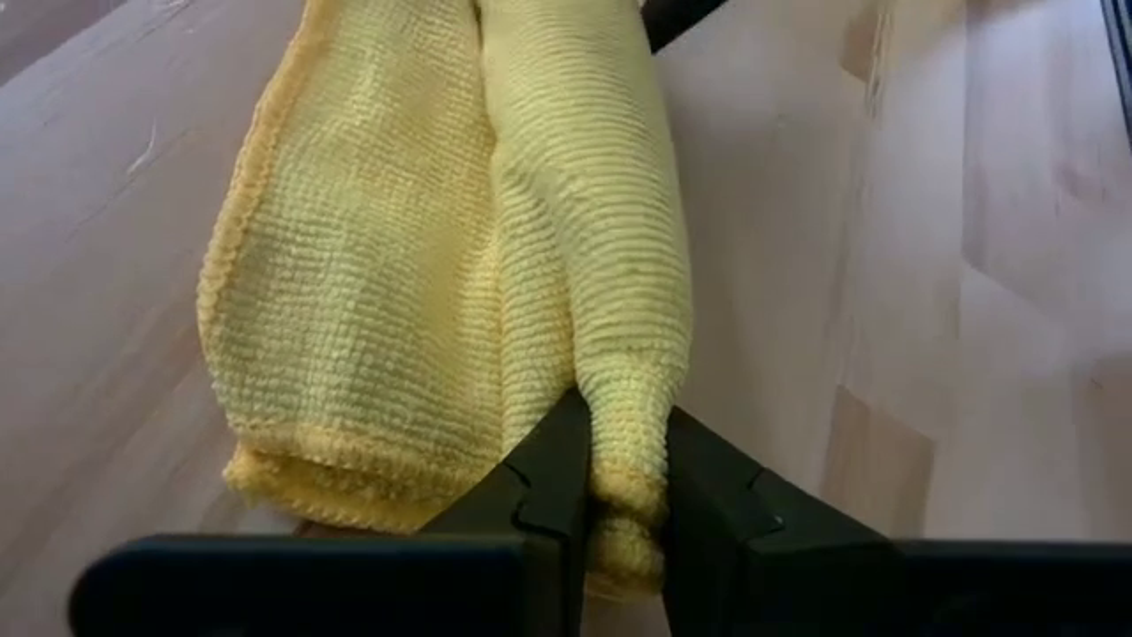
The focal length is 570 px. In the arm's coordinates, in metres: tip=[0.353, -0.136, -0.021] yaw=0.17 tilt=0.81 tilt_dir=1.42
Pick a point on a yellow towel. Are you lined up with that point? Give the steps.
Yellow towel: at (446, 275)
Going straight down, the gripper lands at: (623, 423)
Offset right in the picture: about -0.035 m
Offset up in the picture: about 0.028 m
Picture right, in the arm's axes = (cos(yaw), sin(yaw)) = (cos(0.17), sin(0.17)) = (0.986, 0.169)
Picture up, in the arm's axes = (-sin(yaw), cos(yaw)) = (-0.169, 0.986)
Move = offset right * picture right + offset up * picture up = -0.035 * (0.986, 0.169) + 0.028 * (-0.169, 0.986) = (-0.039, 0.022) m
New position = tip + move = (0.353, -0.136) + (-0.039, 0.022) = (0.314, -0.114) m
Distance to move = sqrt((-0.039)^2 + 0.022^2) = 0.045 m
Lined up (within 0.02 m)? 0.045 >= 0.02, so no
